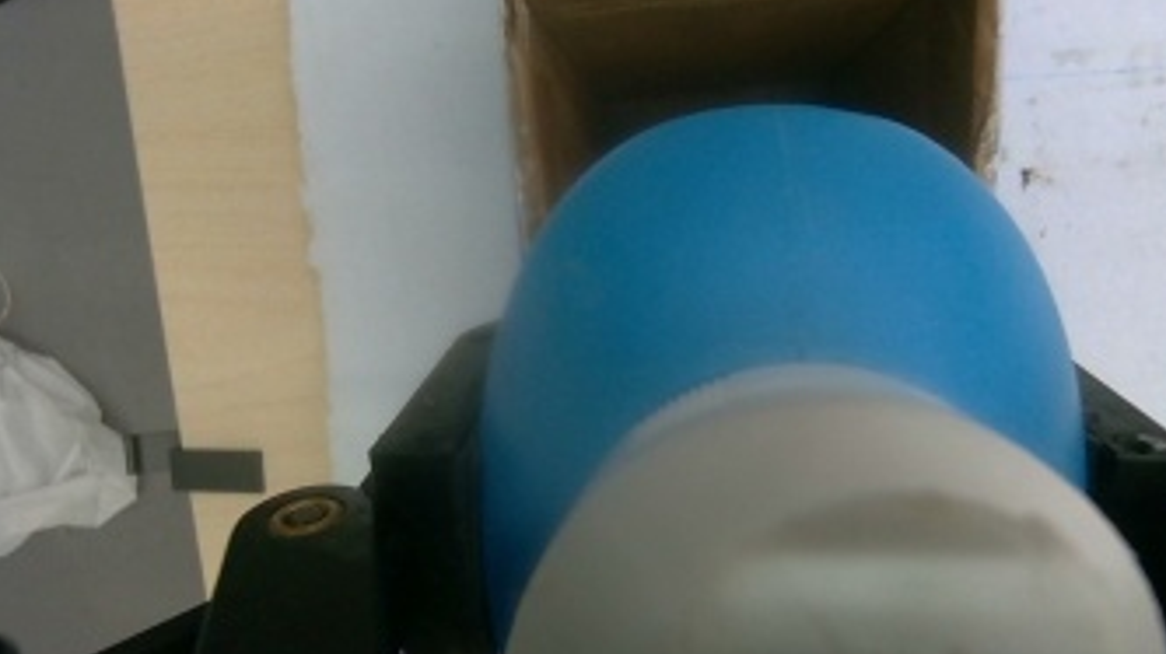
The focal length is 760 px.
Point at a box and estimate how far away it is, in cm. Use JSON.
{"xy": [674, 22], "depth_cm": 18.1}
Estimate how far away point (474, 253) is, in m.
0.33
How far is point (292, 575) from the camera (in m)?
0.07
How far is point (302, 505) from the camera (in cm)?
8.4
